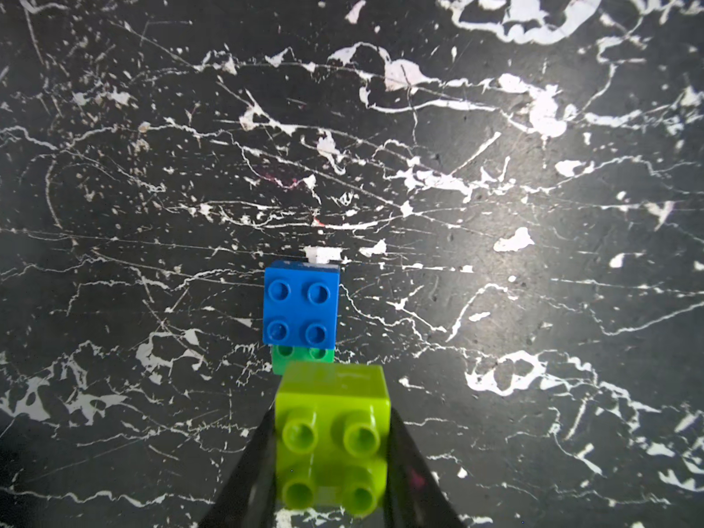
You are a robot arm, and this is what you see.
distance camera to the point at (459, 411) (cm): 18
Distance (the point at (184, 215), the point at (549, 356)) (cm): 21
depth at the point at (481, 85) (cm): 15
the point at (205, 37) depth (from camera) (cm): 14
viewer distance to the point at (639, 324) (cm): 17
